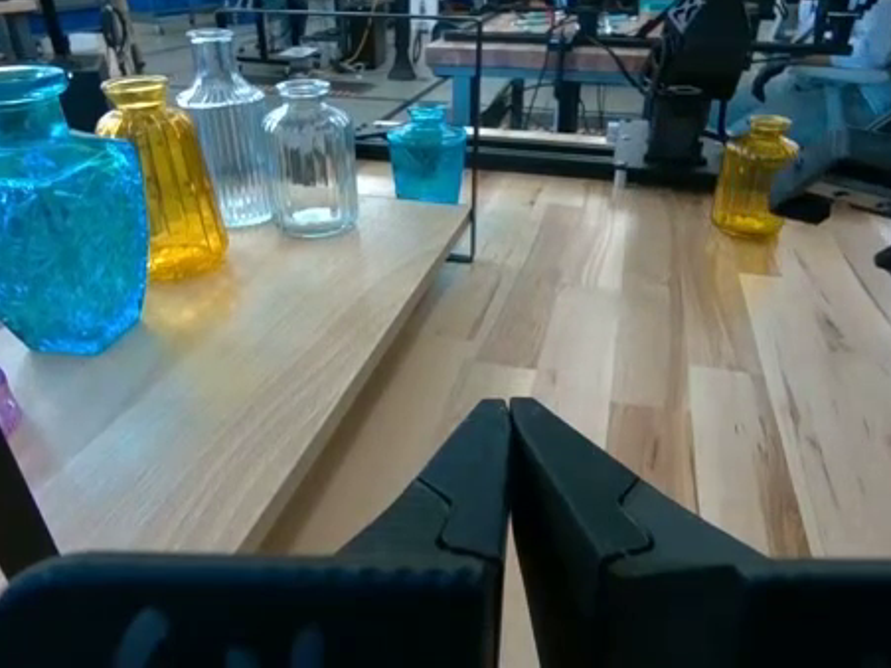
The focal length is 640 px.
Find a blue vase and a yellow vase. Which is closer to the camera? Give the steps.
Blue vase: at (30, 196), depth ≈ 25.6 cm
Yellow vase: at (149, 123), depth ≈ 34.9 cm
Comparison: 25.6 < 34.9
Closer to the camera: blue vase
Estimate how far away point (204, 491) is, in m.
0.236
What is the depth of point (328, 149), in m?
0.422
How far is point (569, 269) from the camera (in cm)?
50.0
